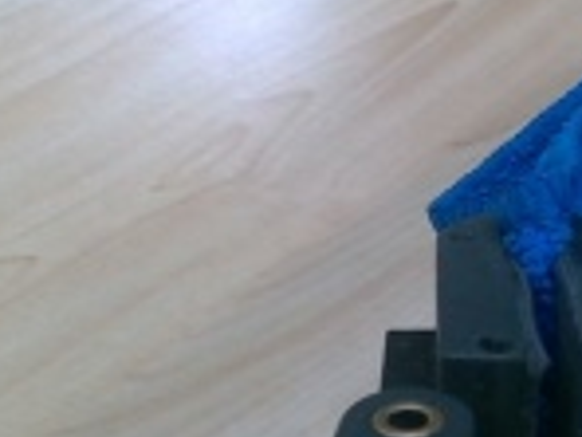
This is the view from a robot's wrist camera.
Comparing how far the surface at column 210, row 5 and the surface at column 285, row 218 are from the camera, the farther is the surface at column 210, row 5.
The surface at column 273, row 234 lies at roughly 24.7 cm from the camera.
The difference in camera distance, the surface at column 214, row 135 minus the surface at column 147, row 293, is 3.7 cm.
From the lens, the surface at column 5, row 379 is about 22.3 cm away.
Looking through the camera, the surface at column 222, row 234 is about 24.8 cm away.
Between the surface at column 147, row 293 and the surface at column 273, row 234, the distance is 3.8 cm.
